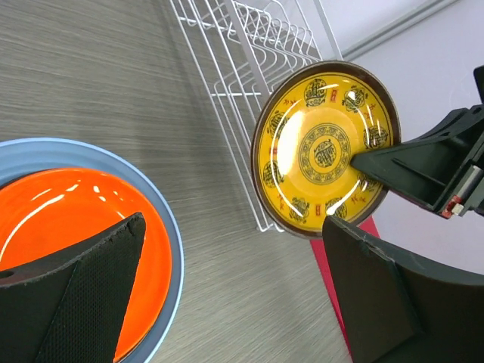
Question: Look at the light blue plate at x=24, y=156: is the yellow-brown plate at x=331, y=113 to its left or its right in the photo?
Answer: right

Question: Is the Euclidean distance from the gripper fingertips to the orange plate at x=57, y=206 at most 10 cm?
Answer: no

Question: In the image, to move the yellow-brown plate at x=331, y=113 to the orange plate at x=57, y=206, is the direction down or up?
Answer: down

